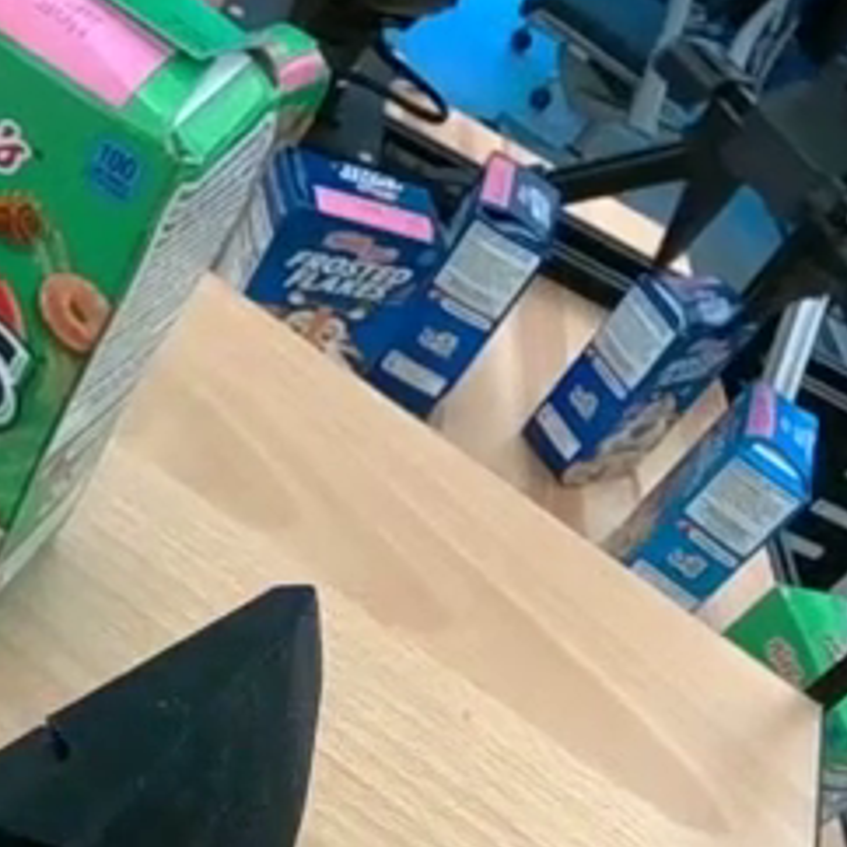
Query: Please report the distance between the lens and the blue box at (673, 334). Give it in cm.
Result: It's about 60 cm away.
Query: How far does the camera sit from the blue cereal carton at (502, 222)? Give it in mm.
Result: 547 mm.
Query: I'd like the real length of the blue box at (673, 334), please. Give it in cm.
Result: Probably 14 cm.
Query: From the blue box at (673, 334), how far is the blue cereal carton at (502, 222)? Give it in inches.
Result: About 5 in, straight-line.
